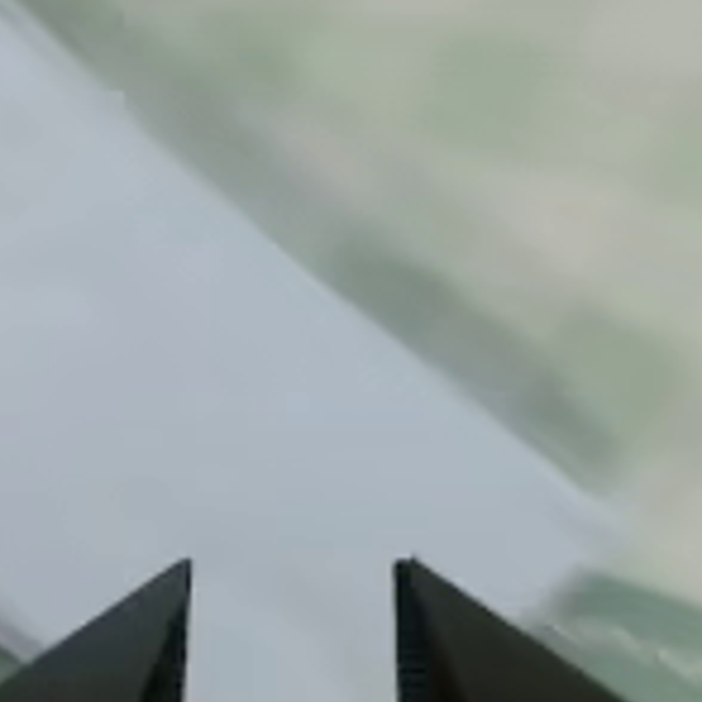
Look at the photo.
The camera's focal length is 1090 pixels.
1. Please tell me the depth of the point at (322, 661) as seen from the camera.
roughly 13.6 inches
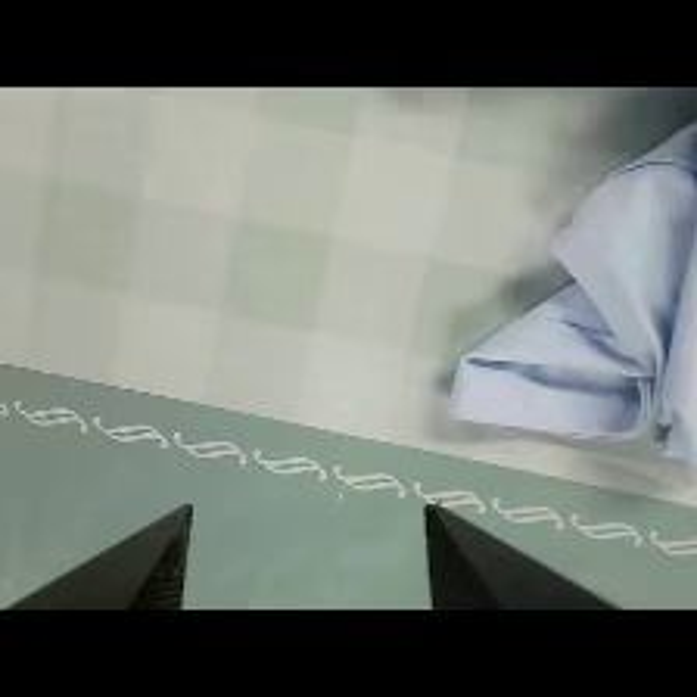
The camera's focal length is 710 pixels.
2. Please tell me the depth of the point at (437, 275) as seen from the camera.
roughly 11.6 inches
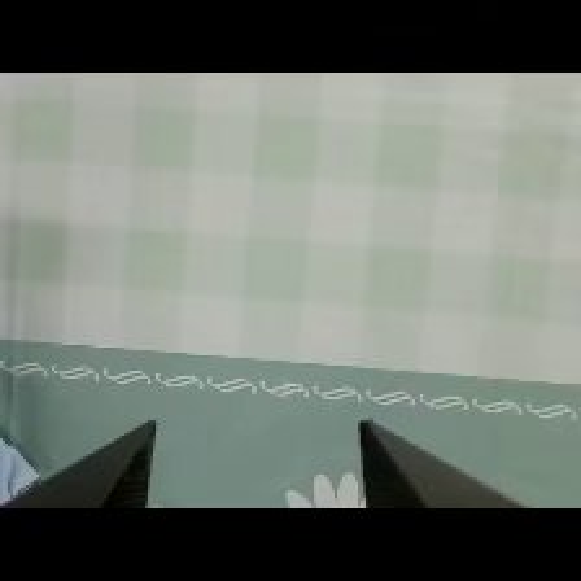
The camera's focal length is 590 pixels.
3. Please tell me the depth of the point at (322, 328) as seen from the camera.
roughly 15.7 inches
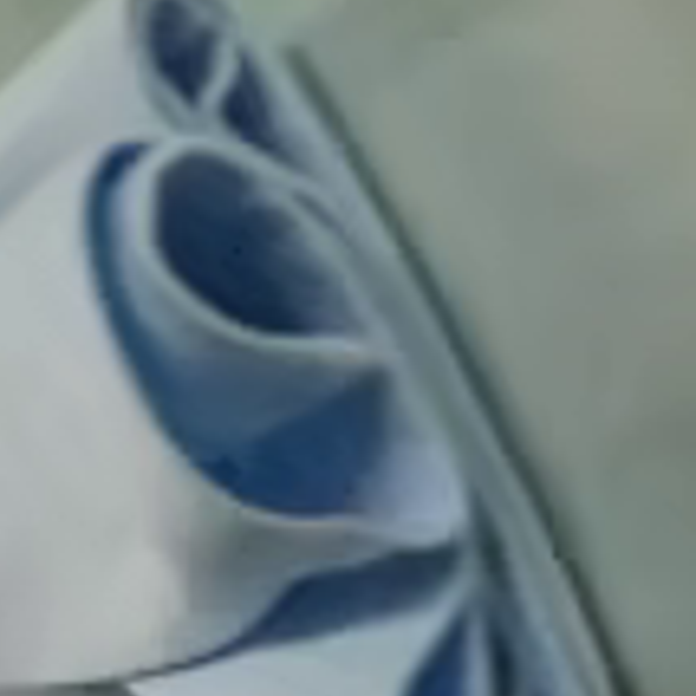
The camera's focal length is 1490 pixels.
4. Please tell me the depth of the point at (334, 22) as seen from the camera.
roughly 6.0 inches
